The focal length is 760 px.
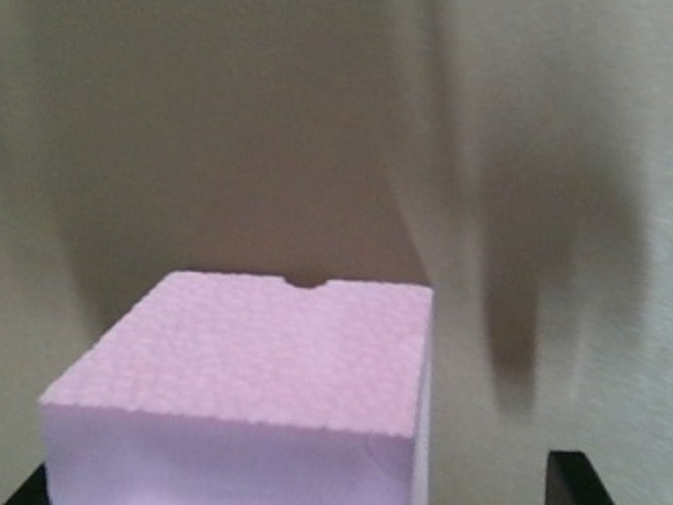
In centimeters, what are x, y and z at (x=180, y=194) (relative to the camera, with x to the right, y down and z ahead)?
(-3.4, -1.3, 16.8)

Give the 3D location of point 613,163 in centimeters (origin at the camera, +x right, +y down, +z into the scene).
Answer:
(5.4, -1.7, 14.6)

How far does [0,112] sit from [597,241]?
5.24 inches

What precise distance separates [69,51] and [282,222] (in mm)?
59

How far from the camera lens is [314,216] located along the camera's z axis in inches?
6.42

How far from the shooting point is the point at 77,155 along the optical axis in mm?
171

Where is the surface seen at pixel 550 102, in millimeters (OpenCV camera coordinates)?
(42, -29, 145)

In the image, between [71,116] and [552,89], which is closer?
[552,89]

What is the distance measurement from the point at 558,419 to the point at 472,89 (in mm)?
74

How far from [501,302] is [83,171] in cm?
9.7

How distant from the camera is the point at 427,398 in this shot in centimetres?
15.6

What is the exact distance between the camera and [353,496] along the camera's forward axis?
11.5 centimetres

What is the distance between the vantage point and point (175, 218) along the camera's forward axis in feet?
0.56

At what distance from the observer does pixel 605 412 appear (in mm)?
163

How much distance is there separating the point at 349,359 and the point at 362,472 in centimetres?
2.4

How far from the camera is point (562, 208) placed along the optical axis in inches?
5.94

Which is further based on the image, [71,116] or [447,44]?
[71,116]

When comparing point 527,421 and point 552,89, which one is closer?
point 552,89

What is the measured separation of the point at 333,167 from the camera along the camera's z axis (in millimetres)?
158

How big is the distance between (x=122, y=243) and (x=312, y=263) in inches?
1.76

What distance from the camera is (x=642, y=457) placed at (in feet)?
0.54
